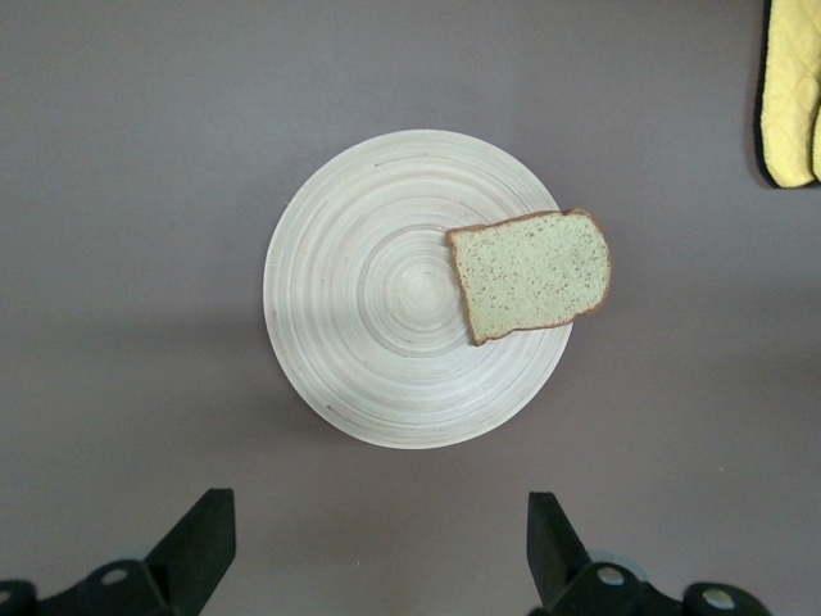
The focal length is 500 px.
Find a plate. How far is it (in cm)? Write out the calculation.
Position in the image: (363, 302)
Opposite edges: (396, 132), (433, 447)
Apparent span = sqrt((433 - 396)^2 + (447 - 132)^2) = 317 px
True span: about 30.0 cm
Distance = focal length * true span / apparent span = 500 * 30.0 / 317 = 47.3 cm
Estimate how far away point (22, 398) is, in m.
0.442
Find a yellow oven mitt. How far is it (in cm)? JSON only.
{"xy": [790, 96], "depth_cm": 51.9}
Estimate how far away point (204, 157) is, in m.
0.435
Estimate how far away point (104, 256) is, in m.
0.434
